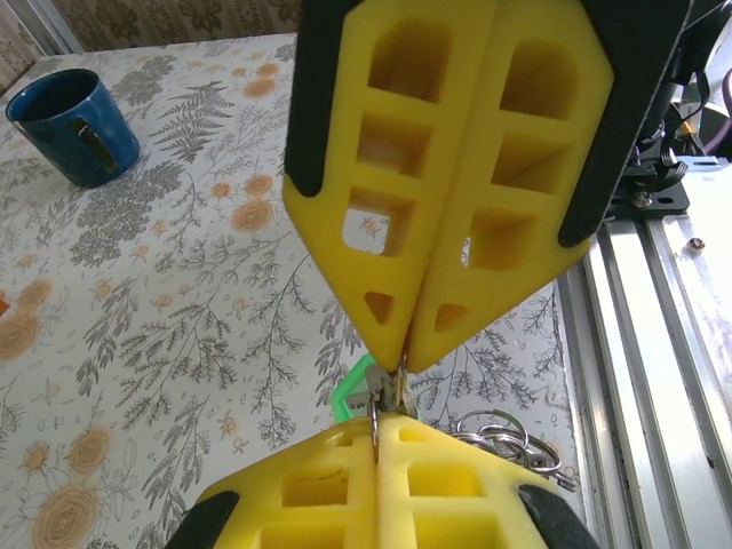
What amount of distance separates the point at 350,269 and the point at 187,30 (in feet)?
2.545

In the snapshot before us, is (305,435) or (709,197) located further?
(709,197)

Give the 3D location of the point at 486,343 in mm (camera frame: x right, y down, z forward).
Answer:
(80, 47, 304)

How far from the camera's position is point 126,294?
1.233 ft

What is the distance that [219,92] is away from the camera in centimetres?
54.9

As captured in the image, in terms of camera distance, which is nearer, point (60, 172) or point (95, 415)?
point (95, 415)

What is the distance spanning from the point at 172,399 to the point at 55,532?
9.7cm

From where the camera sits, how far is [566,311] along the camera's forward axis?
1.020ft

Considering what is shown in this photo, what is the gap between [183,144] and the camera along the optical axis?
493 millimetres

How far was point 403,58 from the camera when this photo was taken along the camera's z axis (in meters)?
0.068

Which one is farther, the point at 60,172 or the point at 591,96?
the point at 60,172

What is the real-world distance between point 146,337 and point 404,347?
0.324 meters

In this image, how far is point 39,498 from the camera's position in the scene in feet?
0.934

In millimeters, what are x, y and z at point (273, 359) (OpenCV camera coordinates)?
(-69, 61, 320)

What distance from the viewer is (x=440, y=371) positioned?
29.7 cm

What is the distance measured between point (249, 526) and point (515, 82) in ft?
0.245

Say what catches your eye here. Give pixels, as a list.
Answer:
- green-headed key [352,390]

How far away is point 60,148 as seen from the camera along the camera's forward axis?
422 mm
